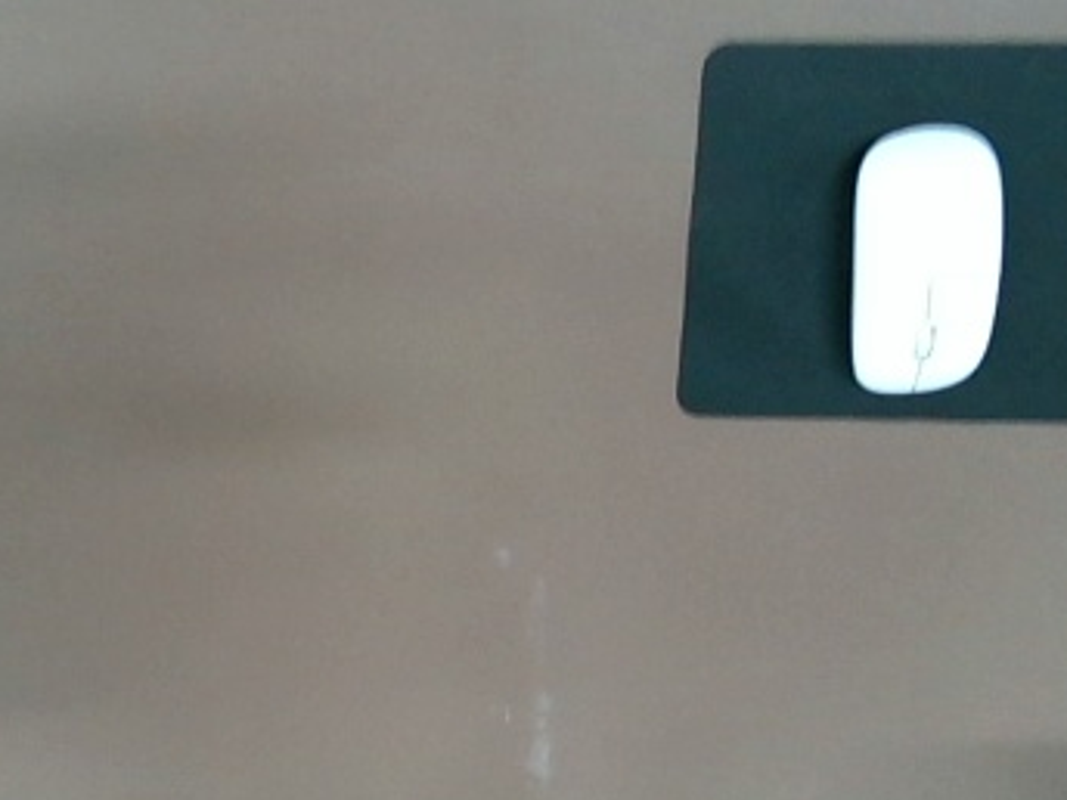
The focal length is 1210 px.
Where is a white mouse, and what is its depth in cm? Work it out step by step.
Position in the image: (932, 178)
Edges: (927, 125), (927, 392)
Size in pixels = 392 - 125 = 267 px
Actual size: about 11.0 cm
Depth = focal length * actual size / size in pixels = 1210 * 11.0 / 267 = 49.9 cm
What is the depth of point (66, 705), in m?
0.63
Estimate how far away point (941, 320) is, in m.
0.49
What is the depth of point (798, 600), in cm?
57.5
